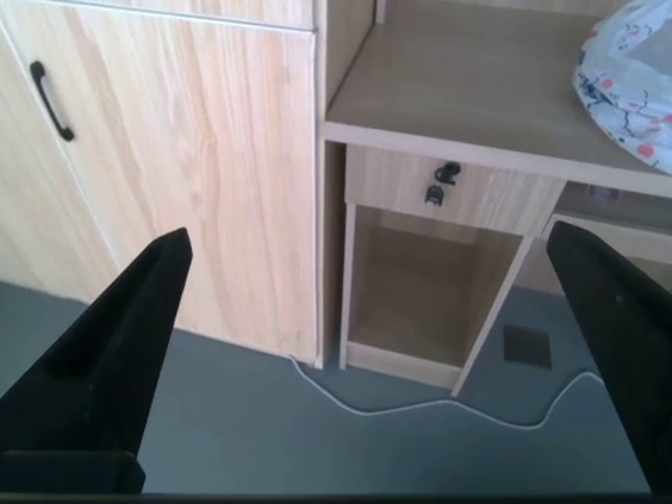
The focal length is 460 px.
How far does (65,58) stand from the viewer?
63.7 centimetres

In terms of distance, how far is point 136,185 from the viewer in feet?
2.573

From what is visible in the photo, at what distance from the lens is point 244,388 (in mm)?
1079

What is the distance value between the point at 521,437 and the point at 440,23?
861 millimetres

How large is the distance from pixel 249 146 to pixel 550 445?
2.936ft

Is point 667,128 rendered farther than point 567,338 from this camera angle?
No

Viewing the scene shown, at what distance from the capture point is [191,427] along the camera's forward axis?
1.019m

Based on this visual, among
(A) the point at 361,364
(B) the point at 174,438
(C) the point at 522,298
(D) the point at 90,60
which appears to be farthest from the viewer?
(C) the point at 522,298

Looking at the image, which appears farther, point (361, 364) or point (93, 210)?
point (361, 364)

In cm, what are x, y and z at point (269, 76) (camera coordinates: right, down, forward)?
(-8.4, -21.8, 58.0)

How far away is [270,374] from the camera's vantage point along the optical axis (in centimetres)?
110.3

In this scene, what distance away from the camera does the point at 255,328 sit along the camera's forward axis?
39.68 inches

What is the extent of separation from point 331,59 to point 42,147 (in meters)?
0.533

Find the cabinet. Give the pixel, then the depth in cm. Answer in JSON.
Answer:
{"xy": [199, 154], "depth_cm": 69.8}

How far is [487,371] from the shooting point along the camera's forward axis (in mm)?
1119

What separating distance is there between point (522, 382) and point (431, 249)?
1.258ft

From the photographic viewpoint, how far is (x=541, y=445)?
1.015 m

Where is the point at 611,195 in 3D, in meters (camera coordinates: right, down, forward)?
(0.389, -0.080, 0.669)
